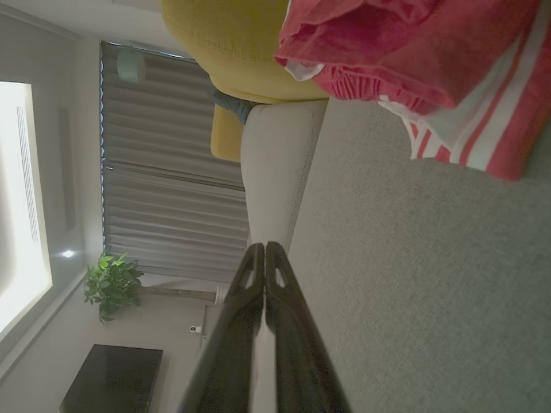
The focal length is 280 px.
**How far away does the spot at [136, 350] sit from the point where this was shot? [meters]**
The spot at [136, 350] is at a depth of 2.784 meters.

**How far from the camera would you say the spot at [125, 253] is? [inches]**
The depth of the spot at [125, 253] is 159.9 inches.

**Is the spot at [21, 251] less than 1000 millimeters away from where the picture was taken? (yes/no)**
No

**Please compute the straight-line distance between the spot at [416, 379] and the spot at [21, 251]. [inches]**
From the spot at [416, 379] to the spot at [21, 251] it is 138.7 inches.

